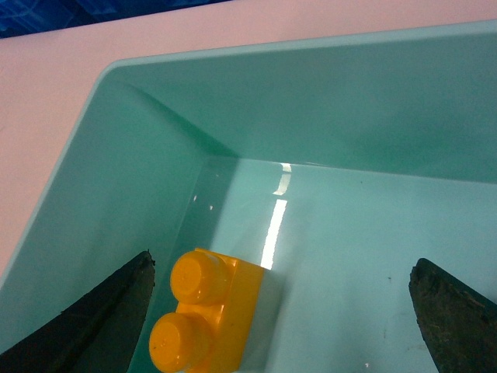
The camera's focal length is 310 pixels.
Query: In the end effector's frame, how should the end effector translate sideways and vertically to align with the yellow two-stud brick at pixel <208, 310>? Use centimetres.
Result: It's 3.2 cm to the left and 6.2 cm down in the gripper's frame.
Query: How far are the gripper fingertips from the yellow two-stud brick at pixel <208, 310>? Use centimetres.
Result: Something like 7.8 cm.
